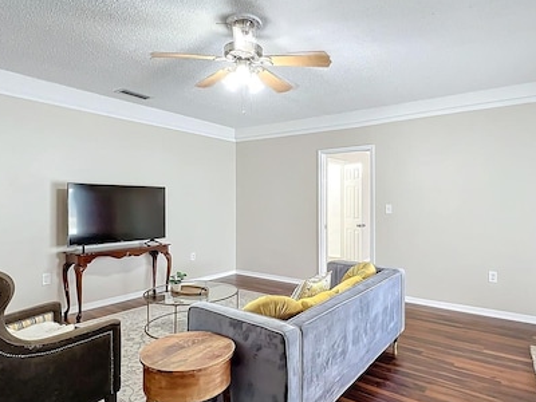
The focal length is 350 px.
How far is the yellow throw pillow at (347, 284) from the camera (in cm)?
251.2
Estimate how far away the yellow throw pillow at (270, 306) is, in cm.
197.3
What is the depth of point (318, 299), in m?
2.140
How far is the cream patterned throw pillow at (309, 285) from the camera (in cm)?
244.6
